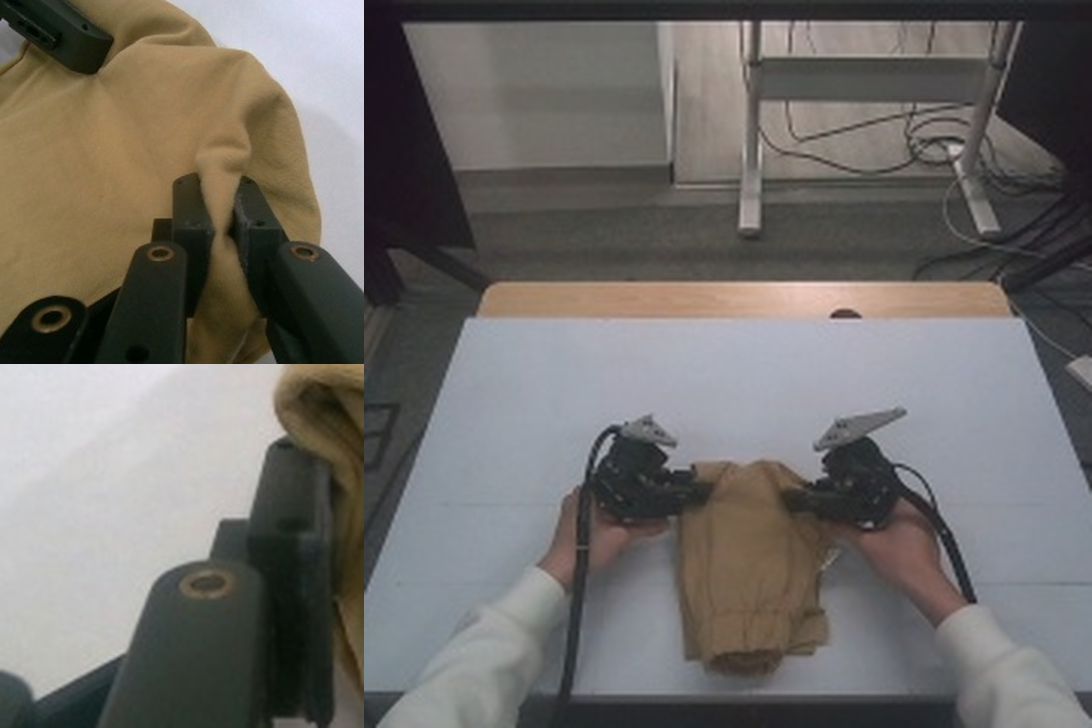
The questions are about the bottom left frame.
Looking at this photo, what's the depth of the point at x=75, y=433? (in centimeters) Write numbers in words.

fourteen centimetres

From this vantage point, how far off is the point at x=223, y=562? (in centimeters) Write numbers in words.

eight centimetres

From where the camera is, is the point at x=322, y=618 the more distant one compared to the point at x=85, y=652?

no

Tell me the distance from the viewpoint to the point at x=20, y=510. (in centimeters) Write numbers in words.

thirteen centimetres

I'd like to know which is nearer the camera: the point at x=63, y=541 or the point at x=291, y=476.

the point at x=291, y=476

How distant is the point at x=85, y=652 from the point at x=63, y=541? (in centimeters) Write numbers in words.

two centimetres

